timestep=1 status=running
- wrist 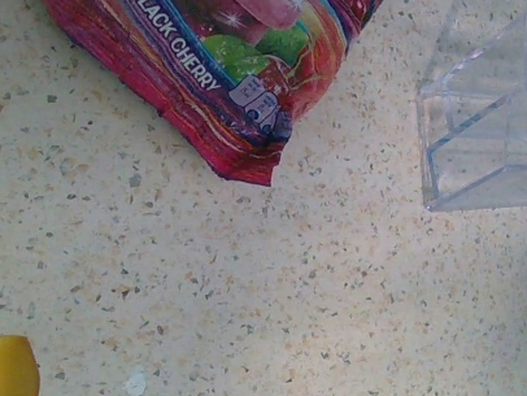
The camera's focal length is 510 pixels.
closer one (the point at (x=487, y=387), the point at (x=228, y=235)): the point at (x=228, y=235)
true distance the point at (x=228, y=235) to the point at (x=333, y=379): 81 millimetres
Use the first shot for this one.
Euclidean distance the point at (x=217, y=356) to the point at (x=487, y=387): 165 millimetres
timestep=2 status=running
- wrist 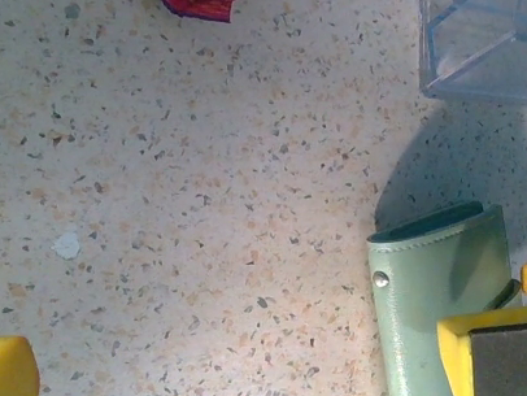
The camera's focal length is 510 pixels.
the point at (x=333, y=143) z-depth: 203 millimetres
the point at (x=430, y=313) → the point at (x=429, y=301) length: 5 millimetres
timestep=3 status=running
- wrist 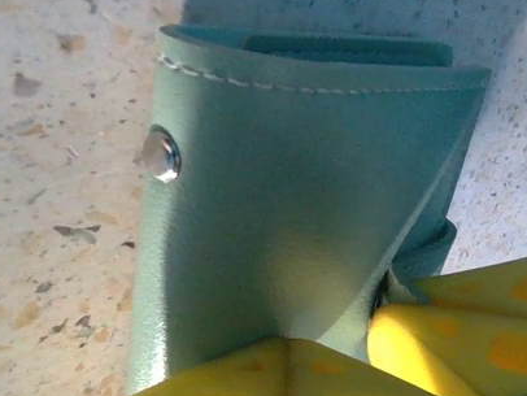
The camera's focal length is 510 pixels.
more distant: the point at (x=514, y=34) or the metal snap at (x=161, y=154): the point at (x=514, y=34)
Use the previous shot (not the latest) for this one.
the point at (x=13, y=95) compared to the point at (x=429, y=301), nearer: the point at (x=13, y=95)
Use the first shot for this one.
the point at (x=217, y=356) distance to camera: 195 millimetres
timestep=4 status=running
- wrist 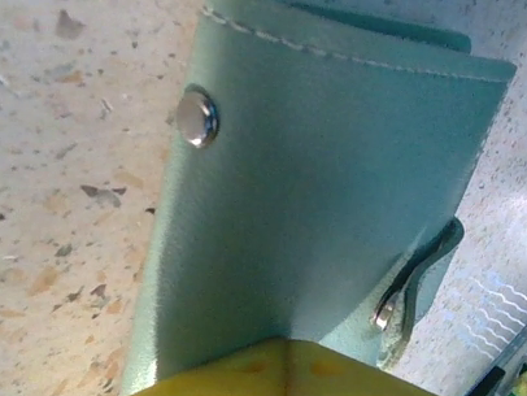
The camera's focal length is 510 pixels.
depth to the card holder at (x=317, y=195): 73 millimetres
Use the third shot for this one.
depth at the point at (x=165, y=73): 64 millimetres
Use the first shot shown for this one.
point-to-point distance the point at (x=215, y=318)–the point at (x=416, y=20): 183 millimetres
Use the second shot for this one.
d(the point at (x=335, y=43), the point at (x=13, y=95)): 119 millimetres
